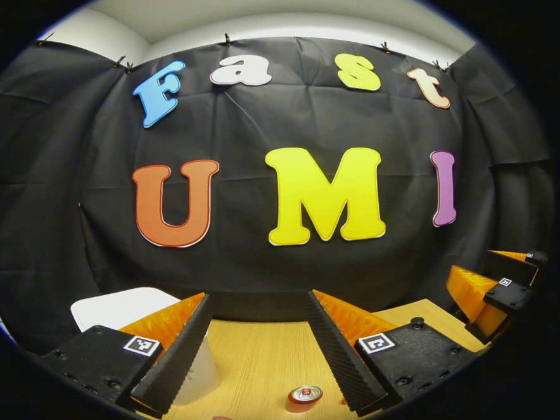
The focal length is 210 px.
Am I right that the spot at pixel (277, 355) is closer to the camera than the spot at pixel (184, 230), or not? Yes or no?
yes
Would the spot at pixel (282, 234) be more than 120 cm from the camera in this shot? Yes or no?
no
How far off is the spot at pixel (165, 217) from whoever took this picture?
55.1 cm
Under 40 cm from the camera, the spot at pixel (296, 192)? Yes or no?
no
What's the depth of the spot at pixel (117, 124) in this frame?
54.2 cm
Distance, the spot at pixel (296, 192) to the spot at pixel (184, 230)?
34.8 cm
